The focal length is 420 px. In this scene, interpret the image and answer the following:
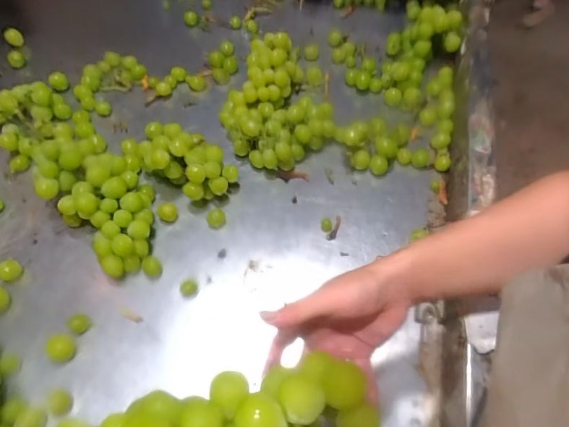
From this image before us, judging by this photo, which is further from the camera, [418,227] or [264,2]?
[264,2]

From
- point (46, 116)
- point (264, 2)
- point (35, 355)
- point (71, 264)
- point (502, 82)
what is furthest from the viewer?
point (502, 82)

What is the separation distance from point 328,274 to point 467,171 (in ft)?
0.701

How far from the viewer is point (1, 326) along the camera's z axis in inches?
20.21

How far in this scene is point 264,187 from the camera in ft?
1.965

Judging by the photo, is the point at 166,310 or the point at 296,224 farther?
the point at 296,224

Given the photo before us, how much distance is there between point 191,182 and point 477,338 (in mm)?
375

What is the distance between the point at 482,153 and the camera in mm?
509

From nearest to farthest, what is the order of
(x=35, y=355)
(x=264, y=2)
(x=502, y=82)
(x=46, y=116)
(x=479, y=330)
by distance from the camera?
(x=479, y=330) → (x=35, y=355) → (x=46, y=116) → (x=264, y=2) → (x=502, y=82)

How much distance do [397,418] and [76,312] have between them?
39.8 cm

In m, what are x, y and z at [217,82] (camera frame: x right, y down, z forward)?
(-0.113, -0.221, 0.709)

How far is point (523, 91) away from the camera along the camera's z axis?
1745 millimetres

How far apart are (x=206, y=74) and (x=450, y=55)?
1.388 ft

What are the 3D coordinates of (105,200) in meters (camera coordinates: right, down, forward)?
(-0.218, -0.016, 0.516)

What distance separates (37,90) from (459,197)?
641 mm

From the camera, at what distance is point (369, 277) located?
1.053 feet

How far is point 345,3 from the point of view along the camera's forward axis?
2.658 ft

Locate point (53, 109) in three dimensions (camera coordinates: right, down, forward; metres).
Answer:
(-0.361, -0.163, 0.664)

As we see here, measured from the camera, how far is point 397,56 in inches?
29.69

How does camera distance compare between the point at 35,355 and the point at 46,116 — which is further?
the point at 46,116

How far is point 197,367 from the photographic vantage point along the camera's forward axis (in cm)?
47.8

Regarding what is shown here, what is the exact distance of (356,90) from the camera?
0.701m

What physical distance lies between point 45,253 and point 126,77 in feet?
1.157
